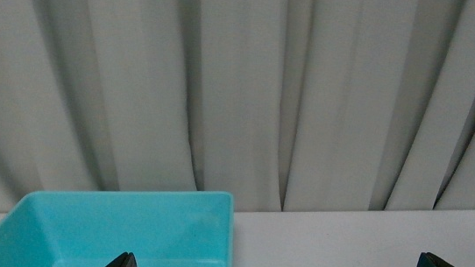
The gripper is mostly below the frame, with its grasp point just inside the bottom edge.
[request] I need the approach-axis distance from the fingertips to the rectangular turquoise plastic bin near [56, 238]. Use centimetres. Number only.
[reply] 26.3
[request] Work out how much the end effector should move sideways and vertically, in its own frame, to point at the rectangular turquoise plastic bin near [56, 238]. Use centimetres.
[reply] 23.7 left and 20.8 down
